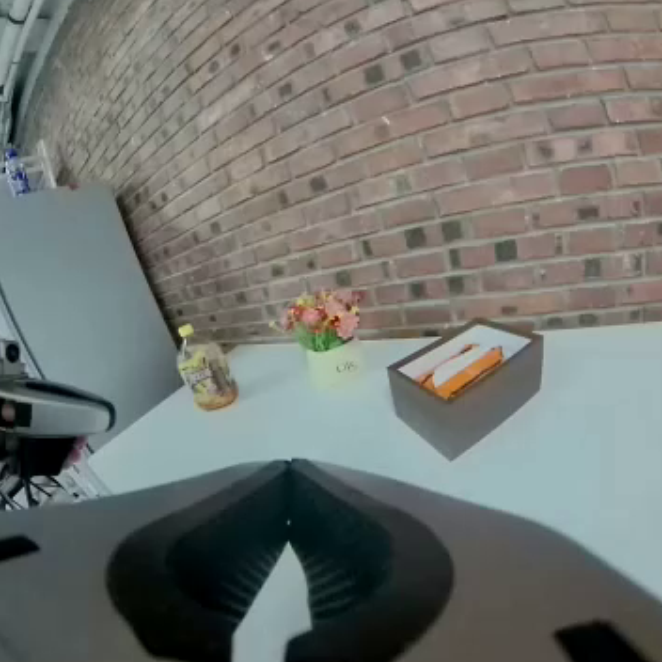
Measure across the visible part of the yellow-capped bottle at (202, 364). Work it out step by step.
Physical size ≈ 20.5 cm
Endpoints: (183, 325), (223, 406)
Size in pixels = sqrt((223 - 183)^2 + (406 - 325)^2) = 90 px
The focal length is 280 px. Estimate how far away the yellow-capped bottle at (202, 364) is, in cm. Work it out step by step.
Distance = focal length * physical size / size in pixels = 280 * 20.5 / 90 = 63.8 cm
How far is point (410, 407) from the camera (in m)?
0.379
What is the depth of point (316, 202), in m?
0.651
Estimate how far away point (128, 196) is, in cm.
99.2
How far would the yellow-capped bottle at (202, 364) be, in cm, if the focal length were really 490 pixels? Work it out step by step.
Distance = focal length * physical size / size in pixels = 490 * 20.5 / 90 = 111.6 cm
